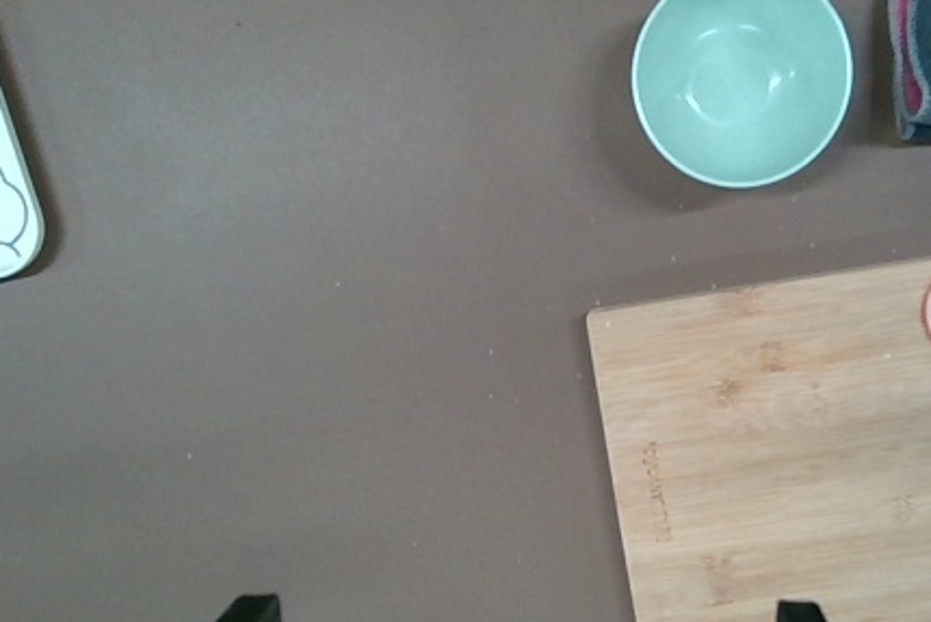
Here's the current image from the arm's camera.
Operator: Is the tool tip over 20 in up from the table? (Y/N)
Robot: N
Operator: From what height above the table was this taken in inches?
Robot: It's 20.7 in up.
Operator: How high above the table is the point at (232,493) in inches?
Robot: It's 0.0 in up.
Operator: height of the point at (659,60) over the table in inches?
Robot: Its height is 1.2 in.
